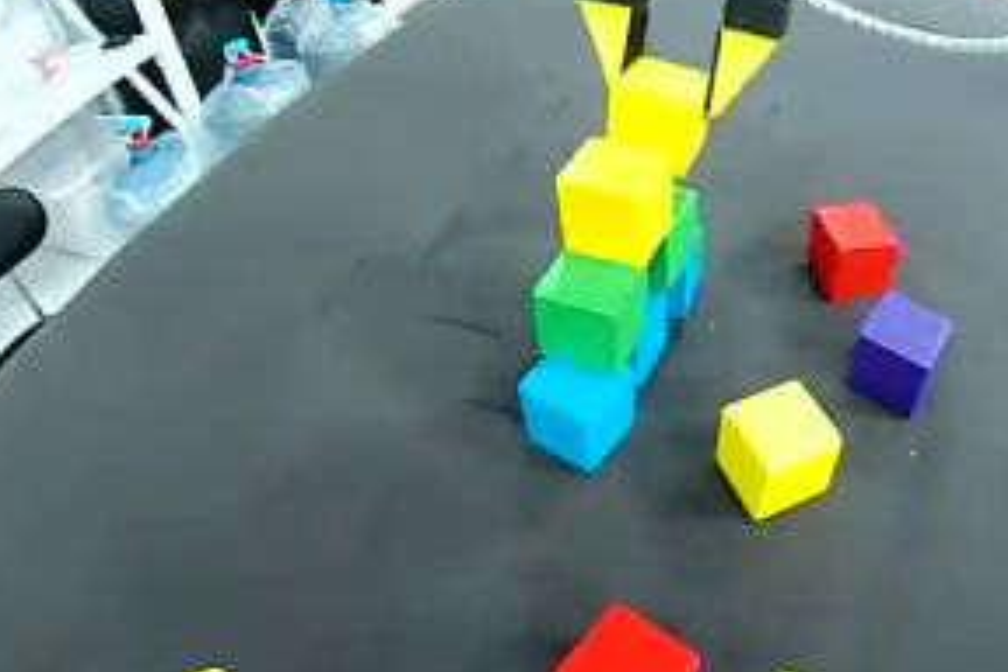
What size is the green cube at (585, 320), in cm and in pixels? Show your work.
Real size ≈ 3.7 cm
Edge pixels: (575, 366), (600, 261)
Size in the image = √((600 - 575)² + (366 - 261)²) = 108 px
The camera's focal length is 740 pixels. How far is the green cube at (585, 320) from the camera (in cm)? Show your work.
Depth = focal length · real size / size in the image = 740 · 3.7 / 108 = 25.4 cm
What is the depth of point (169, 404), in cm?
32.6
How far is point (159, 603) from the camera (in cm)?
25.8
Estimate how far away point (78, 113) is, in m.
1.454
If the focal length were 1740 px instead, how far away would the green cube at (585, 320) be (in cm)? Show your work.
Depth = focal length · real size / size in the image = 1740 · 3.7 / 108 = 59.6 cm
